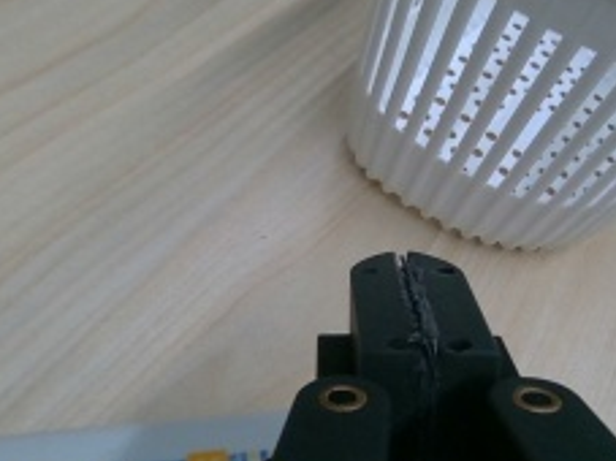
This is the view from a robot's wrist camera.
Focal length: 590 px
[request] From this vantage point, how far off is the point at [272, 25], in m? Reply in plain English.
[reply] Seen from the camera, the point at [272, 25] lies at a depth of 0.237m.
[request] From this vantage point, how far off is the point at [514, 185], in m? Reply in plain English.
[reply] Seen from the camera, the point at [514, 185] lies at a depth of 0.164m.
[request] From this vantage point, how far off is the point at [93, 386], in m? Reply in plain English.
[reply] Seen from the camera, the point at [93, 386] lies at a depth of 0.150m.
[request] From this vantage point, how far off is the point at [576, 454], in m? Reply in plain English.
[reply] Seen from the camera, the point at [576, 454] lies at a depth of 0.058m.
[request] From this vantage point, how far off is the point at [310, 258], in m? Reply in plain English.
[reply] Seen from the camera, the point at [310, 258] lies at a depth of 0.182m.
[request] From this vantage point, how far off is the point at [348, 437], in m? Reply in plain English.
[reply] Seen from the camera, the point at [348, 437] lies at a depth of 0.063m.
